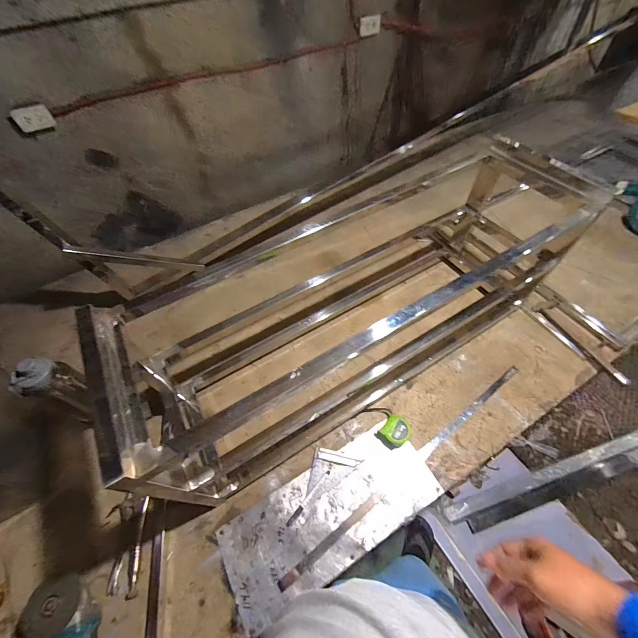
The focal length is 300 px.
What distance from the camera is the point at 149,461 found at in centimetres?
37.6

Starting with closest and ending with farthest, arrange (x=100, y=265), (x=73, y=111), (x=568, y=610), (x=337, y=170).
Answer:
(x=568, y=610) < (x=100, y=265) < (x=73, y=111) < (x=337, y=170)

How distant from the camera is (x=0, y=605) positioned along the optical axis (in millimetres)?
557

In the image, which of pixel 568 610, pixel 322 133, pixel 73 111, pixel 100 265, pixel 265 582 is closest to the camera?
pixel 568 610

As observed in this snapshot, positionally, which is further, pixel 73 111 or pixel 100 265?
pixel 73 111

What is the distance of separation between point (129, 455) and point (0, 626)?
56.0 centimetres

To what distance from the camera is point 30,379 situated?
1.937 feet

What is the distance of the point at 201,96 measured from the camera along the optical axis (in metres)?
1.482

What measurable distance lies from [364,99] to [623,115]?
1.413m

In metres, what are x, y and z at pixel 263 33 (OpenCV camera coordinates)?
(-0.261, -1.333, 1.384)

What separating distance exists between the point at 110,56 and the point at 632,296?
7.098ft

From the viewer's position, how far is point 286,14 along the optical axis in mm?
1369

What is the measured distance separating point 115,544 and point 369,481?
0.548 m

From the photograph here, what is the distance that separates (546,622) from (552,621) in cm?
3.0

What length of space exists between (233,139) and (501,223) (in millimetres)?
1454

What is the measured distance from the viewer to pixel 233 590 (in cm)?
57.0

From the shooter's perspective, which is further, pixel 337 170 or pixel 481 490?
pixel 337 170

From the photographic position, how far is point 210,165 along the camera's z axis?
1.724m

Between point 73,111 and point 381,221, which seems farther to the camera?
point 73,111

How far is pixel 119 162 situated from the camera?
1.564m

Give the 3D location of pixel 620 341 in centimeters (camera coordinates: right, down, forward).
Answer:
(84.5, 6.2, 83.0)

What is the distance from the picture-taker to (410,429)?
2.316 feet

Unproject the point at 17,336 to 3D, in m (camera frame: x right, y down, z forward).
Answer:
(-0.935, 0.054, 0.918)
